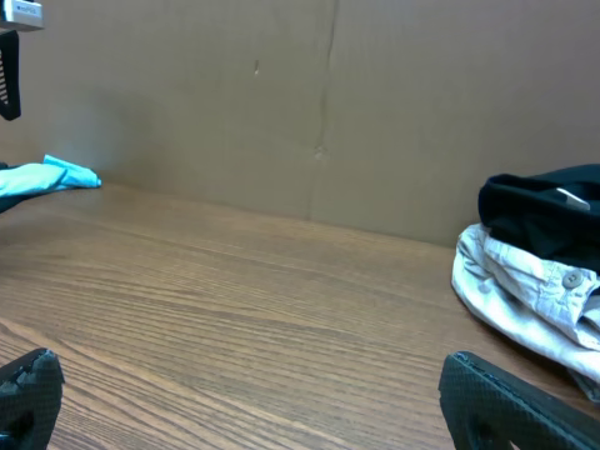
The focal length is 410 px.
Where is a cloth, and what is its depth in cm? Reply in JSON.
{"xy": [513, 293], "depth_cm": 39.6}
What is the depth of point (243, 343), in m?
0.382
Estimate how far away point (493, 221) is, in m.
0.442
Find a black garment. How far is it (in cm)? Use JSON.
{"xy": [596, 239], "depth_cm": 33.4}
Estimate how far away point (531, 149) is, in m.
0.502
